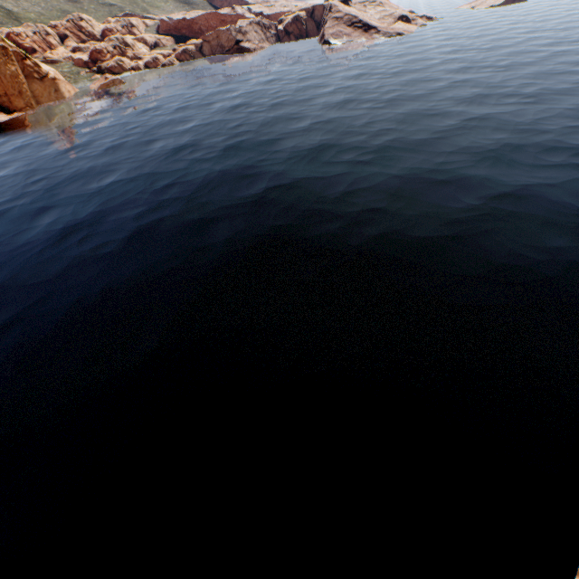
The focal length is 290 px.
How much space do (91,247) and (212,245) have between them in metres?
11.1

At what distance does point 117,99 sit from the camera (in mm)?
70750

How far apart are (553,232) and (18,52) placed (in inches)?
4330

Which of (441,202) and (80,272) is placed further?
(441,202)

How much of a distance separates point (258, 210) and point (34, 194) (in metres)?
29.0

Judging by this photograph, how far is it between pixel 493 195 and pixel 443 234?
754cm

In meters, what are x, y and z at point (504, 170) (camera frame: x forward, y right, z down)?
(27.50, 20.41, -11.30)

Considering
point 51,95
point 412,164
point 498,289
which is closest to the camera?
point 498,289

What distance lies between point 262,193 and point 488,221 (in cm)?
1979

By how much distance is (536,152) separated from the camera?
2942 centimetres

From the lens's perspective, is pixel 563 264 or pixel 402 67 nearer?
pixel 563 264

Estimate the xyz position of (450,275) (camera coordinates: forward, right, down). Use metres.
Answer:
(18.80, 10.43, -0.91)

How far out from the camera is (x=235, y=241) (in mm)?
23875

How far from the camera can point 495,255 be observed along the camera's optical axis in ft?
64.4

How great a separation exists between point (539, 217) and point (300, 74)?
67299 mm

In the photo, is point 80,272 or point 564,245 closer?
point 564,245

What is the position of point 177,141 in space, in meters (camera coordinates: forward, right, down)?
(43.31, -16.72, -22.13)

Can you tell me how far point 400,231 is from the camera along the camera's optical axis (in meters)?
22.6

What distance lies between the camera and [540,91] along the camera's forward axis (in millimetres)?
42312

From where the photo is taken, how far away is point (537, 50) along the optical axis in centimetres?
6138

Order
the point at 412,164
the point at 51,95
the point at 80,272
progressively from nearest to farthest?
the point at 80,272 < the point at 412,164 < the point at 51,95

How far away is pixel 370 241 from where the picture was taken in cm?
2206

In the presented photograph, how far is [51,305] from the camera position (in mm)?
20688
